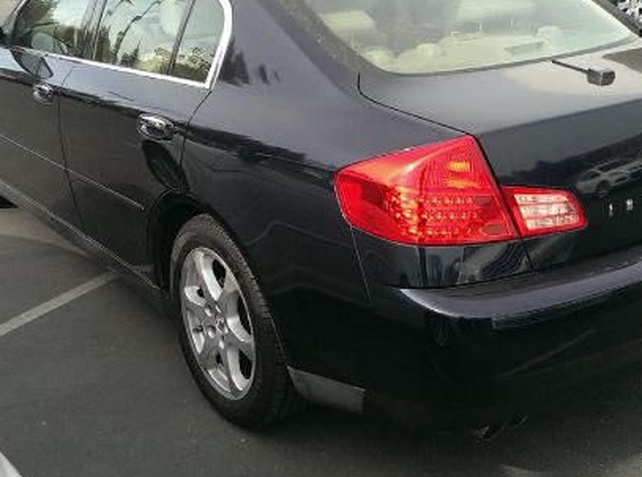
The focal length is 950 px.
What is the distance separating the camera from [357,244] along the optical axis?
2.49 metres

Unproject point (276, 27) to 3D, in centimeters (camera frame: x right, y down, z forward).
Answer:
(-14, -65, 295)

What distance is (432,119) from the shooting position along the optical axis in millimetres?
2536

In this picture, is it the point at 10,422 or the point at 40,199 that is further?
the point at 40,199

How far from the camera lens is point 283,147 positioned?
8.91 ft

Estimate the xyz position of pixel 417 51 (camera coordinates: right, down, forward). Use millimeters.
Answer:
(307, -596, 3012)

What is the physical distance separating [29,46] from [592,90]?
2709 mm

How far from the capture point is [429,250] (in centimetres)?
241

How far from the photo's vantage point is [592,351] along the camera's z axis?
8.22 ft

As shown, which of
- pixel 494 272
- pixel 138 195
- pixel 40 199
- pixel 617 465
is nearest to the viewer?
pixel 494 272

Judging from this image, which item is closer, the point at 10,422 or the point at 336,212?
the point at 336,212

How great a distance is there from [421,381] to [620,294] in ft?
1.90

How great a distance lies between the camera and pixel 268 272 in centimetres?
277

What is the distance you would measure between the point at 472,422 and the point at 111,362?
1.67 meters

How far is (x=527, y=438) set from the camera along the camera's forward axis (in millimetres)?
3037

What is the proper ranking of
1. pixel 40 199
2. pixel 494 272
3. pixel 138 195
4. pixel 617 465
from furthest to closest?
pixel 40 199 > pixel 138 195 > pixel 617 465 > pixel 494 272

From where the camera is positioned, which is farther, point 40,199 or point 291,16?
point 40,199

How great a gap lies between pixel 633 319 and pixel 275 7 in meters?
1.45

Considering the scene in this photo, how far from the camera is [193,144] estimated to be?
3033 millimetres

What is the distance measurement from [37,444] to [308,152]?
1365 mm

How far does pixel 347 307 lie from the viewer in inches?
101

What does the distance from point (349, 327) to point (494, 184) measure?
55 centimetres

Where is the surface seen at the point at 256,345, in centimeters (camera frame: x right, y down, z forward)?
(-20, 32, 293)
